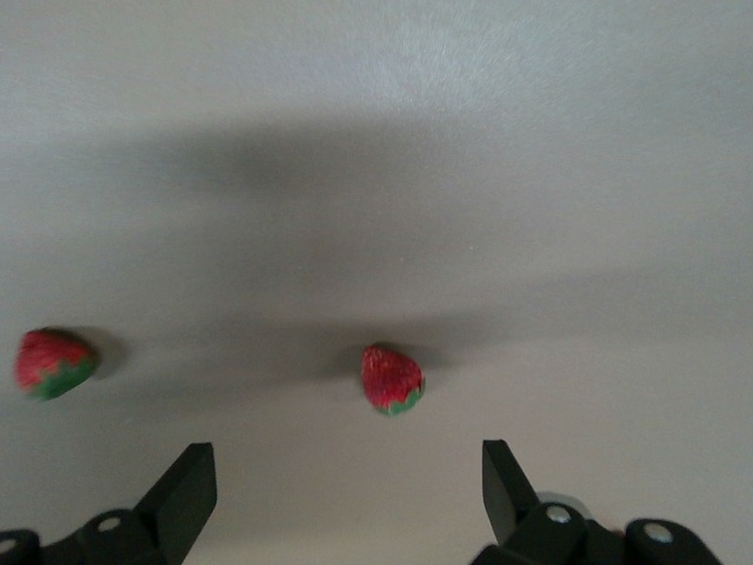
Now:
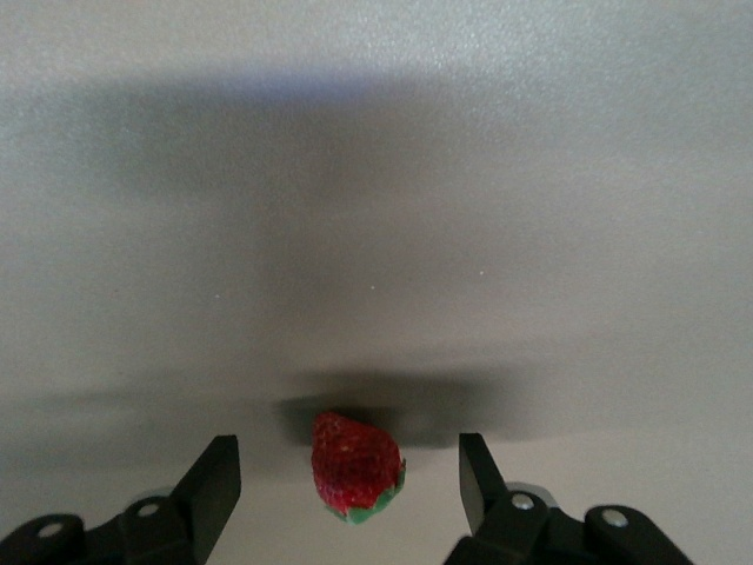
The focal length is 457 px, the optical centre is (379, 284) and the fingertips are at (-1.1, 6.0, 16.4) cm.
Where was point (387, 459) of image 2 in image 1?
[413, 374]
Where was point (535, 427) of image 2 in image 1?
[515, 349]
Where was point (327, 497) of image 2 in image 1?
[374, 396]
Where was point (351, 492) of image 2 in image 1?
[391, 391]
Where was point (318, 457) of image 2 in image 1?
[367, 373]
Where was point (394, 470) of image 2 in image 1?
[418, 381]
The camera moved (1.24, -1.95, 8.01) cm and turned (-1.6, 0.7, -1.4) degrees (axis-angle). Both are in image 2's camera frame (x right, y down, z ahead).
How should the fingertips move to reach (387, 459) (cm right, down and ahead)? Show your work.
Same point in image 1: (413, 374)
Lens distortion: small
Without the rotation = (413, 374) rotated by (1.6, -0.7, 1.4) degrees = (405, 361)
Shift in y = 361 - 459 = -98 px
Pixels from centre = 361 - 284 = 77 px
Depth = (focal length · move down - pixels from centre · move ahead) / shift = (457 · (-1.95) - 77 · 8.01) / (-98) = (-891.15 - 616.77) / (-98) = -1507.92 / (-98) = 15.4 cm
Right of the camera = (x - centre x) · depth / focal length = (387 - 379) · 15.4 / 457 = 0.3 cm
Down from the camera = (y - centre y) · depth / focal length = (459 - 284) · 15.4 / 457 = 5.9 cm
From the fingertips = (right, down, depth) - fingertips = (0.3, 5.9, 15.4) - (-1.1, 6.0, 16.4) = (1.4, -0.1, -1.0) cm
Between the fingers? yes
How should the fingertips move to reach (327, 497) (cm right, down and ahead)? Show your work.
Same point in image 1: (374, 396)
Lens distortion: small
Without the rotation = (374, 396) rotated by (1.6, -0.7, 1.4) degrees = (366, 382)
Shift in y = 382 - 497 = -115 px
Pixels from centre = 382 - 284 = 98 px
Depth = (focal length · move down - pixels from centre · move ahead) / shift = (457 · (-1.95) - 98 · 8.01) / (-115) = (-891.15 - 784.98) / (-115) = -1676.13 / (-115) = 14.6 cm
Right of the camera = (x - centre x) · depth / focal length = (327 - 379) · 14.6 / 457 = -1.7 cm
Down from the camera = (y - centre y) · depth / focal length = (497 - 284) · 14.6 / 457 = 6.8 cm
From the fingertips = (right, down, depth) - fingertips = (-1.7, 6.8, 14.6) - (-1.1, 6.0, 16.4) = (-0.6, 0.8, -1.8) cm
Between the fingers? yes
